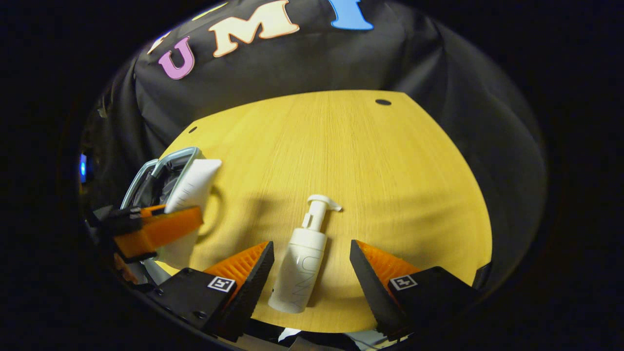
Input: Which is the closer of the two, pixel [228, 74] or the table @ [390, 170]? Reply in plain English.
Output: The table @ [390, 170], I think.
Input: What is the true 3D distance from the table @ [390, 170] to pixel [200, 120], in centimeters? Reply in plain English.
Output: It's about 97.3 centimetres.
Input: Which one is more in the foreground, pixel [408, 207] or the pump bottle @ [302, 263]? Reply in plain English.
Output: The pump bottle @ [302, 263] is closer to the camera.
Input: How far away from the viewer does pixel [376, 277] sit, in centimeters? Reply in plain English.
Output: About 8.2 centimetres from the camera.
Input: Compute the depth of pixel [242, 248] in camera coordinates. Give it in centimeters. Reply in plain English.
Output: I'd say 22.0 centimetres.
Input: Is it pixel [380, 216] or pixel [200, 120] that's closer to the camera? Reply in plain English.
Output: The nearer one is pixel [380, 216].
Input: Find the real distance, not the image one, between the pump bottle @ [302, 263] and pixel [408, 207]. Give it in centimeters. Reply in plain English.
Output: Around 18.7 centimetres.
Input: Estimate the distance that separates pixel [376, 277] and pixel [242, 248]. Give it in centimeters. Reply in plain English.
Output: 21.9 centimetres or so.
